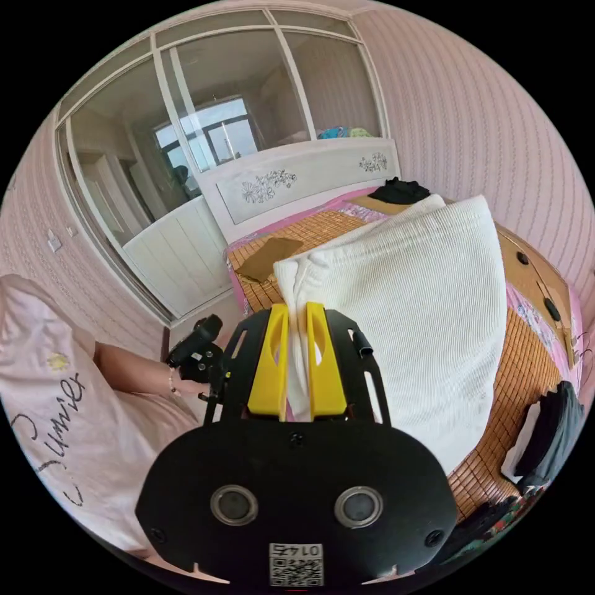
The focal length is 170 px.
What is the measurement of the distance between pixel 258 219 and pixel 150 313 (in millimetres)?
1596

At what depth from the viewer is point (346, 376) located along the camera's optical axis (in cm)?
7.0

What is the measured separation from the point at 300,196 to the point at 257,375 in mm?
1544

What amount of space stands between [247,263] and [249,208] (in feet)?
1.911

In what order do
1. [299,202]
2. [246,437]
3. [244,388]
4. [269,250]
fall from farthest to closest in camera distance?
[299,202]
[269,250]
[244,388]
[246,437]

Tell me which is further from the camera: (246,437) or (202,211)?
(202,211)

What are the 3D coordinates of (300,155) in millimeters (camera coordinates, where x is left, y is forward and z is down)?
(-9, 1070, -1176)

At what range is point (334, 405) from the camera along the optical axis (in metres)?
0.060

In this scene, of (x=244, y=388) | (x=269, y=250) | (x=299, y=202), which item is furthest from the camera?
(x=299, y=202)

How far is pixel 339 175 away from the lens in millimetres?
1287

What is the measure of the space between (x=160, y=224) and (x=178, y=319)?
115.0 centimetres

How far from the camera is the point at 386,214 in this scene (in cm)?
104.7

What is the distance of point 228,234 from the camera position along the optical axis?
4.169 ft

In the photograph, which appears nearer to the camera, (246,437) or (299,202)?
(246,437)

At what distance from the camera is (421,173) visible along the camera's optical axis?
3.940 ft

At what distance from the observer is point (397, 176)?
1.429 m

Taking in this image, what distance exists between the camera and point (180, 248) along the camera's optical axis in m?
1.292

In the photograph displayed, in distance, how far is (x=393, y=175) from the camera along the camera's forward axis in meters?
1.416

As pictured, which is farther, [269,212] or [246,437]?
[269,212]

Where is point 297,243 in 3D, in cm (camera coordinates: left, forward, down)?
(0.8, 94.9, -34.6)

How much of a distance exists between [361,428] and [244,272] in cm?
94.1

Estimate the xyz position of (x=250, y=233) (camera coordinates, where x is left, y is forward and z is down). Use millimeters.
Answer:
(404, 1334, -592)

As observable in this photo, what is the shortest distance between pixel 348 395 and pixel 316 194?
1.621 metres
